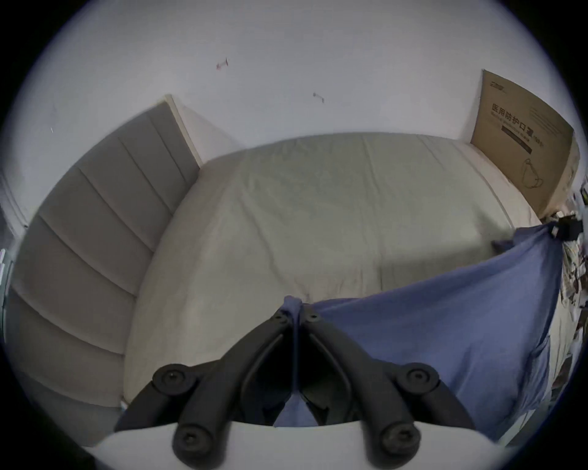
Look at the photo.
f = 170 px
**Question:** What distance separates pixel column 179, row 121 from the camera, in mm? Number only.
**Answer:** 527

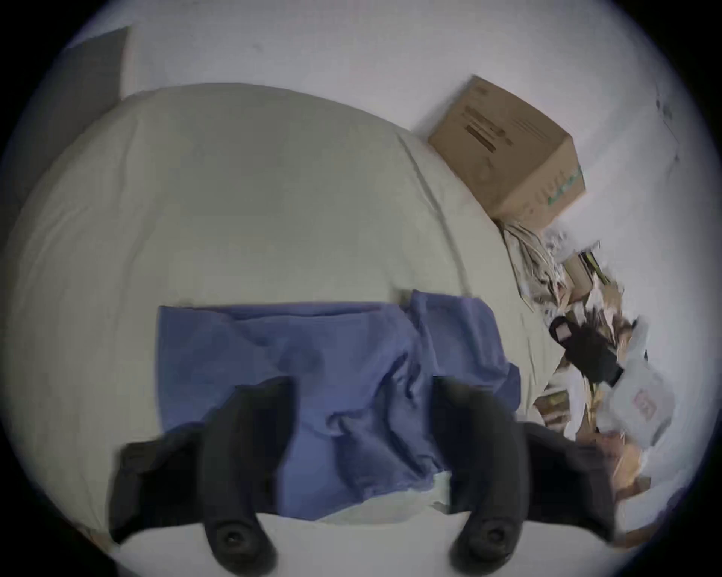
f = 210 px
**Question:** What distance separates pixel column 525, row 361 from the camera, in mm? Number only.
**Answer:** 384

